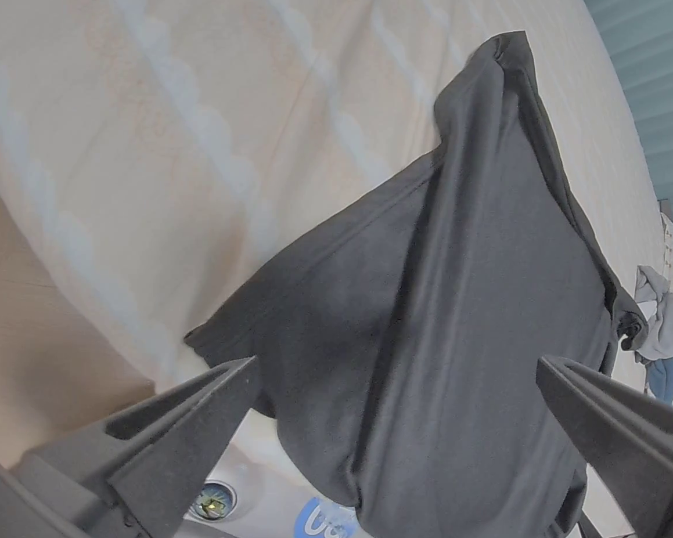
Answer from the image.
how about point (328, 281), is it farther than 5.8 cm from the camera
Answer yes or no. yes
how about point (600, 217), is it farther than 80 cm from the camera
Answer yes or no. no
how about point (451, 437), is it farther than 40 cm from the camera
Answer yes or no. no
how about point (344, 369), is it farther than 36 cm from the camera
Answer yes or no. no
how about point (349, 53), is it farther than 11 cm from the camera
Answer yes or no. yes
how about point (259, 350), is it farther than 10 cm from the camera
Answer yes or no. yes
